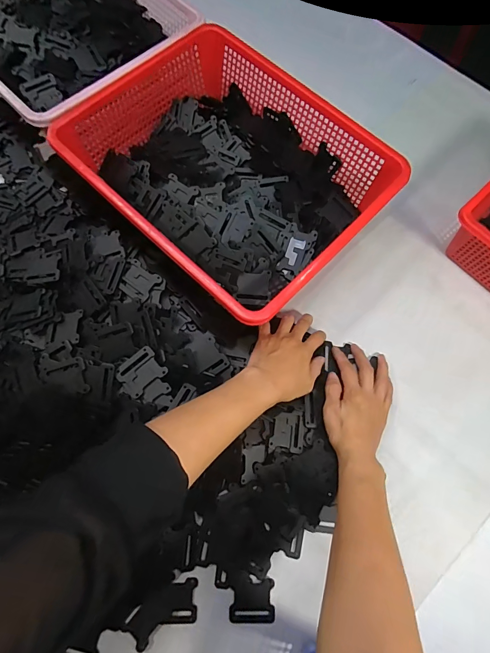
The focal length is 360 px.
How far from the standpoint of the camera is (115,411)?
1.324 ft

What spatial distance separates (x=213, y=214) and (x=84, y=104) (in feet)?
0.74

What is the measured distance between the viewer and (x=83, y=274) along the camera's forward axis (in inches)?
18.28

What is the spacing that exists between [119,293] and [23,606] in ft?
1.09

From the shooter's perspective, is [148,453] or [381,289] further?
[381,289]

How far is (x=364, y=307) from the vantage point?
52.7 centimetres

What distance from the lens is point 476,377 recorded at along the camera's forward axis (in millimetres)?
485

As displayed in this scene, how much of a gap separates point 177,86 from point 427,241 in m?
0.46

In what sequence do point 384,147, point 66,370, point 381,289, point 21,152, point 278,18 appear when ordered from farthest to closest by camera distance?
point 278,18
point 21,152
point 381,289
point 384,147
point 66,370

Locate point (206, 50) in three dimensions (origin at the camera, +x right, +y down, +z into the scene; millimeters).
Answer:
(-57, -415, 535)

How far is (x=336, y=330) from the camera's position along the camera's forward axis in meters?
0.52

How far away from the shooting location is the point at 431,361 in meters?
0.48

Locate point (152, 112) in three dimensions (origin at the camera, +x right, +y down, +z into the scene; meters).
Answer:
(-0.143, -0.329, 0.547)

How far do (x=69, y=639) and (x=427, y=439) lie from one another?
0.43m

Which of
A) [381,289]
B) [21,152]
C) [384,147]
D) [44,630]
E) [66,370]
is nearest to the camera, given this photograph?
[44,630]

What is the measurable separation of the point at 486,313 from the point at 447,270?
8.3 cm

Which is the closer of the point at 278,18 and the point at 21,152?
the point at 21,152

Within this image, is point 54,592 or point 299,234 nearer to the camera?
point 54,592

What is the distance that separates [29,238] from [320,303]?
43.1 cm

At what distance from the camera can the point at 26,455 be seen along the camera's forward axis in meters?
0.40

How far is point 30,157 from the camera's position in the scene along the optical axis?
1.934 ft

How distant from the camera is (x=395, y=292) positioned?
52.8cm

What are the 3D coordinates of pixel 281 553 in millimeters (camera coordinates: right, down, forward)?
(44, 274, 429)
